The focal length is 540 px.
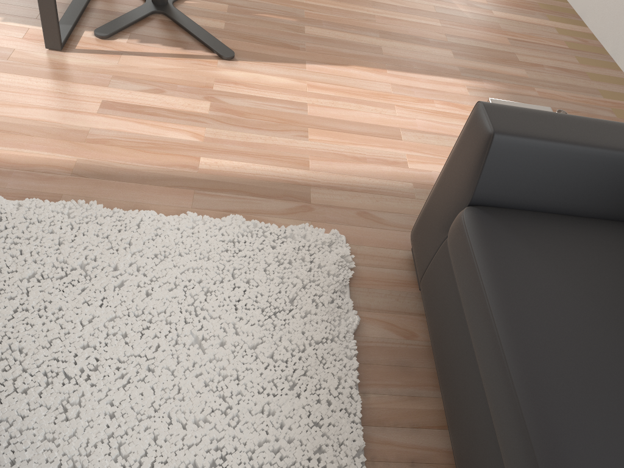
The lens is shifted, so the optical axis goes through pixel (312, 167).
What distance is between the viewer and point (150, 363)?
4.53 feet

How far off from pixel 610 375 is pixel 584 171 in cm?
53

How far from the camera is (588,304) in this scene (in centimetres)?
123

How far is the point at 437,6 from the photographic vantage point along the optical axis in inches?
133

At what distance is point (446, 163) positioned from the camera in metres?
1.59

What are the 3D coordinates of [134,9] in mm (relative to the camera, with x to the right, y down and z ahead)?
(-862, -770, 2611)

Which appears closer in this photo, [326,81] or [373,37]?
[326,81]

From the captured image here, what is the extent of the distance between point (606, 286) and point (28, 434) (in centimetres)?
138

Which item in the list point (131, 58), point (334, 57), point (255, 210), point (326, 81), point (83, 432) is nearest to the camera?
point (83, 432)

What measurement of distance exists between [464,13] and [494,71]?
2.13 feet

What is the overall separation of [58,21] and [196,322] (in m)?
1.46

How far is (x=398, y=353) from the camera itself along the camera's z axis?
5.18 ft

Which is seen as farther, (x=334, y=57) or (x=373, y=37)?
(x=373, y=37)

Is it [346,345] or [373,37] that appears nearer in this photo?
[346,345]

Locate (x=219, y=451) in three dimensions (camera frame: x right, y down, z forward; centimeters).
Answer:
(-22, 67, 126)

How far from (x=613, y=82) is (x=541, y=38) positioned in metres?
0.50

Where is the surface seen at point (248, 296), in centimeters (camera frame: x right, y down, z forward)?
(-19, 38, 158)

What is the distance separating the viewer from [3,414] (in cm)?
123

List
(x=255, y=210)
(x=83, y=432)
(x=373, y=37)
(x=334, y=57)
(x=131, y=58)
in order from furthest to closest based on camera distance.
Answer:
(x=373, y=37) > (x=334, y=57) > (x=131, y=58) > (x=255, y=210) > (x=83, y=432)

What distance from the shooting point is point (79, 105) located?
6.81 ft

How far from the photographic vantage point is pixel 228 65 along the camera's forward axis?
2461mm

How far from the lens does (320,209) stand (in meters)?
1.93

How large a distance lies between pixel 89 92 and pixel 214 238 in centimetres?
89
